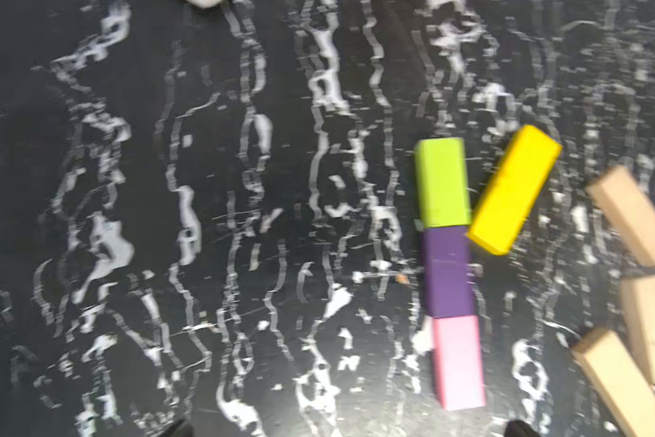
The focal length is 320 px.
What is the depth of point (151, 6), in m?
0.232
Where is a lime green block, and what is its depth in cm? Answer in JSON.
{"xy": [438, 153], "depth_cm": 23.1}
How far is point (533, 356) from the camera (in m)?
0.246
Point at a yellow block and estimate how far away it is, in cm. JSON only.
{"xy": [511, 192], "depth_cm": 23.5}
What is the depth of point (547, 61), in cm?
25.9
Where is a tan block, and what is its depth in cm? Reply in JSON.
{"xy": [600, 353], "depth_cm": 23.6}
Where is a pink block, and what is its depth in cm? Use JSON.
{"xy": [457, 351], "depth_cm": 22.6}
